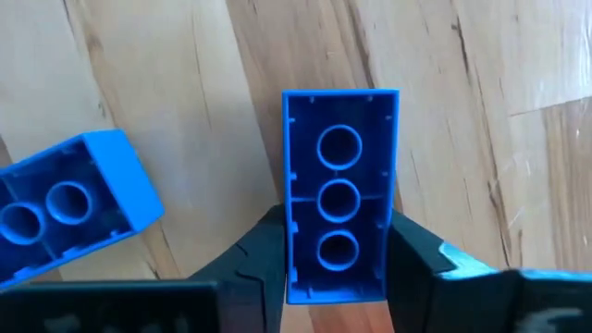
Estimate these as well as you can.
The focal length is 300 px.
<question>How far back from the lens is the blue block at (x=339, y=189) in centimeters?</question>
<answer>8.9 cm</answer>
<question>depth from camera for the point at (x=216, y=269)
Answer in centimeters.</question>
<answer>6.2 cm</answer>
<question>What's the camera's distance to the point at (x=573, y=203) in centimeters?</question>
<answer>11.4 cm</answer>
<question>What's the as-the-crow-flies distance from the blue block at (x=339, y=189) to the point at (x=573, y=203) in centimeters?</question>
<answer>9.6 cm</answer>
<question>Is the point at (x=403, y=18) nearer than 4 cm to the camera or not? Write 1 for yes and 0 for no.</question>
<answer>0</answer>
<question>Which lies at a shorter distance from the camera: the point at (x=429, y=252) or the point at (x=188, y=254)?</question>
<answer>The point at (x=429, y=252)</answer>
